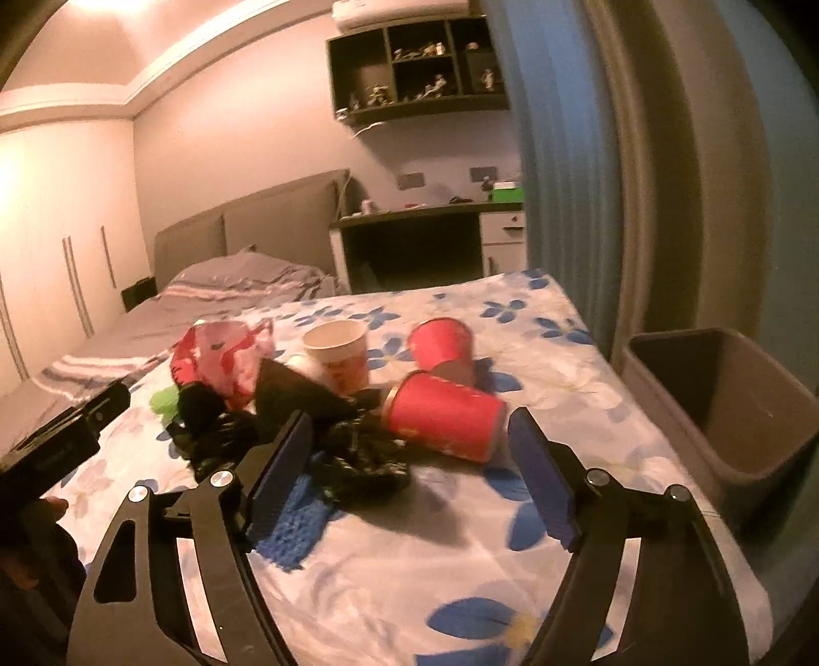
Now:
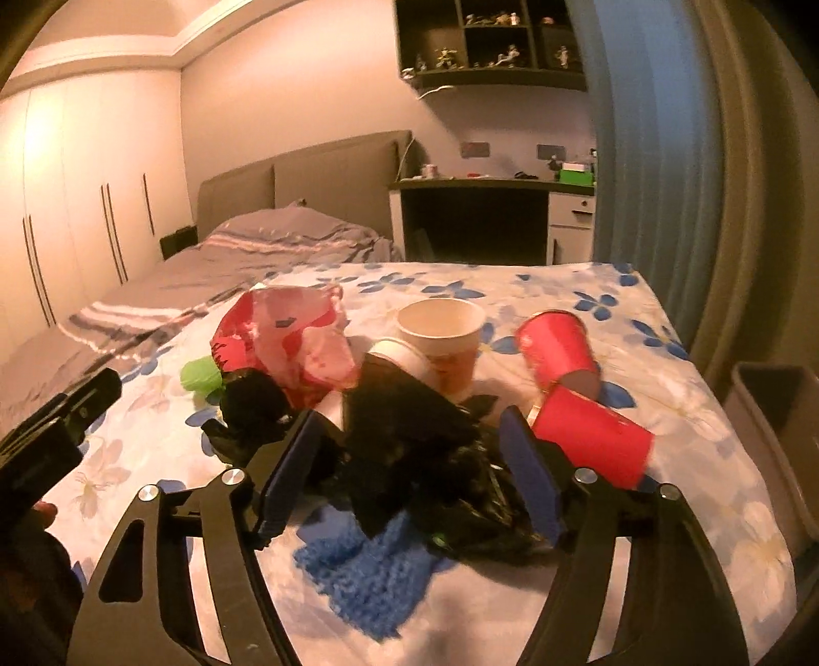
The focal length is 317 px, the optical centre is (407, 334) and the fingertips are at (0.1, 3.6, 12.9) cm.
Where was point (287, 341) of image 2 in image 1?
[223, 362]
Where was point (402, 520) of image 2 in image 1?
[307, 483]
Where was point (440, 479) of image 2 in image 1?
[329, 450]
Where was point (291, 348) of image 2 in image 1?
[226, 366]
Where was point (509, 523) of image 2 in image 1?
[373, 474]
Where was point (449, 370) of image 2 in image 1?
[343, 373]
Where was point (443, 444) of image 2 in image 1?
[325, 421]
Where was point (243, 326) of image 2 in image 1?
[190, 351]
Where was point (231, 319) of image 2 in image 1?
[181, 347]
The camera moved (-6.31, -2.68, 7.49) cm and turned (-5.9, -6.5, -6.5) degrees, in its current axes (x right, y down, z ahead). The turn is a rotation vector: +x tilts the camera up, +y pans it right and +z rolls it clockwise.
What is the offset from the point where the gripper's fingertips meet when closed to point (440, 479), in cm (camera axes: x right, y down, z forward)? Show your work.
In image 1: (329, 450)
Lens distortion: too large to triangulate
Estimated depth ≈ 16.5 cm
Right of the camera ≈ 1.8 cm
Down from the camera ≈ 8.2 cm
From the fingertips = (right, down, depth) - fingertips = (1.8, 8.2, 16.5) - (0.1, 3.6, 12.9) = (1.7, 4.6, 3.6) cm
Between the fingers? no
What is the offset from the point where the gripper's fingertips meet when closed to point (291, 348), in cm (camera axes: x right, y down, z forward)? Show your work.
In image 1: (226, 366)
Lens distortion: significant, but it mostly cancels in the depth
Without the rotation = (226, 366) rotated by (5.9, 6.5, 6.5) degrees = (271, 315)
Disparity in y = 315 - 348 = -33 px
Pixels from centre = 315 - 334 = -19 px
Depth = (focal length * move down - pixels from centre * move ahead) / disparity = (317 * (-2.68) - (-19) * 7.49) / (-33) = (-849.56 - (-142.31)) / (-33) = -707.25 / (-33) = 21.4 cm
Right of the camera ≈ -8.3 cm
Down from the camera ≈ 0.9 cm
From the fingertips = (right, down, depth) - fingertips = (-8.3, 0.9, 21.4) - (0.1, 3.6, 12.9) = (-8.4, -2.7, 8.5) cm
Between the fingers? no
